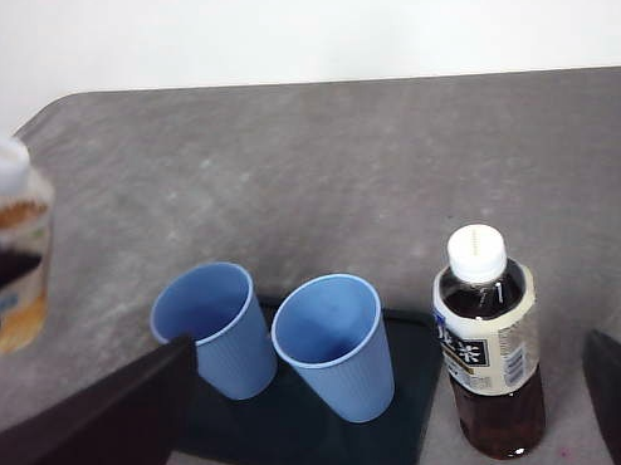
Question: When the tray at pixel (283,430) is moved over to the bottle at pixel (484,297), does it end up farther from the camera or closer to it?
Answer: Closer.

Question: To back off from the tray at pixel (283,430), should the gripper slide right or left?
Answer: Right.

Question: right or left: where does the tray at pixel (283,430) have to go to get to the bottle?
Answer: Right.

Question: On screen, must the tray at pixel (283,430) move down or up to reach the bottle?
Answer: Up.

